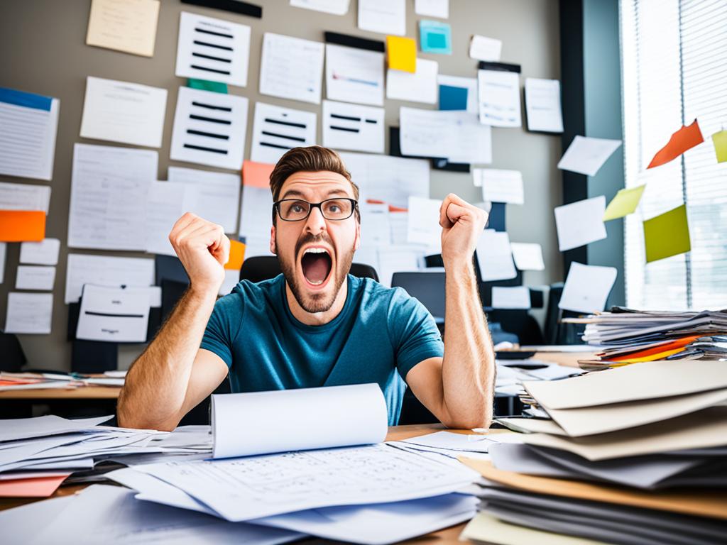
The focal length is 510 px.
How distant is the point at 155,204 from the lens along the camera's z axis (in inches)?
79.1

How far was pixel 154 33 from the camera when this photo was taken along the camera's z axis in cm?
204

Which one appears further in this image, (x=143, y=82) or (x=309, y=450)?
(x=143, y=82)

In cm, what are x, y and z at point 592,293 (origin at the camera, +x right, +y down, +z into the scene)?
(106, 10, 236)

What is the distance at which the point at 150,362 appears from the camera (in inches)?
35.7

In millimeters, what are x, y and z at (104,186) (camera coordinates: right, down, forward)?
(-991, -330, 1943)

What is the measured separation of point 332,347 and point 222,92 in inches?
57.4

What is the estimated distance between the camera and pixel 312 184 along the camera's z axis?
1.16 meters

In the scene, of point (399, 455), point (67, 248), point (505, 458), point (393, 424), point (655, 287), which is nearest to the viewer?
point (505, 458)

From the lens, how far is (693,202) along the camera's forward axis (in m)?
2.07

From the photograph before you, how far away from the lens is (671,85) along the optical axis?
7.26 feet

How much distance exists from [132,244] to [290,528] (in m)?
1.84

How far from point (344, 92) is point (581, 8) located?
4.19 feet

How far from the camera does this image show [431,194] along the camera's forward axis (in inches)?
96.7

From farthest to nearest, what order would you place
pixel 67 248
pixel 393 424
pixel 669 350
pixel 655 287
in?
1. pixel 655 287
2. pixel 67 248
3. pixel 393 424
4. pixel 669 350

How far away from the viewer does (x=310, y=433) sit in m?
0.56

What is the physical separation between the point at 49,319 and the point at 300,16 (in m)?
1.63

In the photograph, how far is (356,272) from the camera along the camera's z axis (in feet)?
4.74

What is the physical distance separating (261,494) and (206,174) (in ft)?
6.13

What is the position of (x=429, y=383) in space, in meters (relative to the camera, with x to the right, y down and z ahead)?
(0.13, 0.21, 0.98)

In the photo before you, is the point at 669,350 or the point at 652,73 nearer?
the point at 669,350

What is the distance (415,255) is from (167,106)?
1.23m

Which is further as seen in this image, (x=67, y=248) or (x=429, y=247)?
(x=429, y=247)
